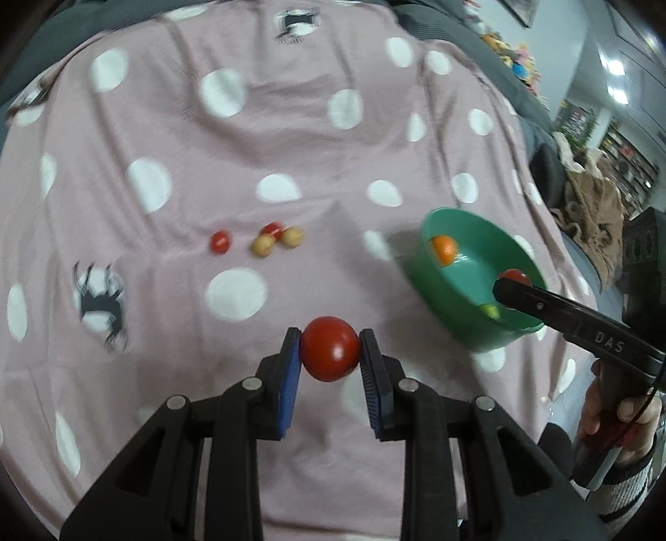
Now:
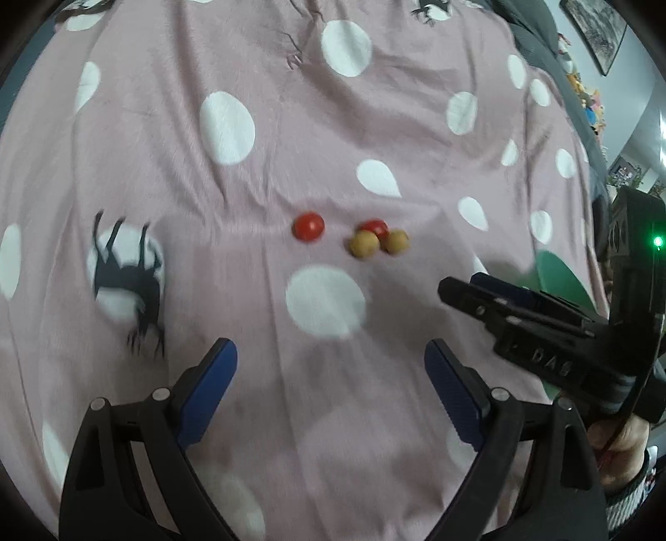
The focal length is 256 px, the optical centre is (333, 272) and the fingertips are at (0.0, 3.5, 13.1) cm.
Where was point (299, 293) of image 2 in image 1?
[217, 293]
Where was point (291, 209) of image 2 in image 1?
[205, 232]
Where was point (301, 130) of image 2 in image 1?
[204, 170]
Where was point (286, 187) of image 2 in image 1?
[198, 216]
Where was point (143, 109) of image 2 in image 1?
[90, 185]
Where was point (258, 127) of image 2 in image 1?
[171, 178]
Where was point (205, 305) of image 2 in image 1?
[153, 312]
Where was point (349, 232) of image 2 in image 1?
[252, 239]
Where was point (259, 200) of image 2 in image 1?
[180, 232]
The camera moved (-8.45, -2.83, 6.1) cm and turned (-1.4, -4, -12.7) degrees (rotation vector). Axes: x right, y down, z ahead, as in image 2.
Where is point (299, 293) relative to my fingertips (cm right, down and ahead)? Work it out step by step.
In image 1: (217, 293)
Lens distortion: too large to triangulate
Depth by eye ≈ 21.1 cm
Right of the camera = (x − centre x) × depth / focal length = (299 − 333) × 21.1 / 256 = -2.8 cm
Down from the camera = (y − centre y) × depth / focal length = (293 − 272) × 21.1 / 256 = 1.7 cm
Offset = (right, down, depth) − fingertips = (-2.8, 1.7, 21.1) − (0.0, 3.5, 13.1) = (-2.8, -1.8, 8.0) cm
Between the fingers? no
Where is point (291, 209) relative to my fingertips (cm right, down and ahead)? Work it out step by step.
In image 1: (205, 232)
Lens distortion: too large to triangulate
Depth by eye ≈ 23.9 cm
Right of the camera ≈ -4.0 cm
Down from the camera ≈ -6.1 cm
Offset = (right, down, depth) − fingertips = (-4.0, -6.1, 23.9) − (0.0, 3.5, 13.1) = (-4.0, -9.6, 10.8) cm
Between the fingers? no
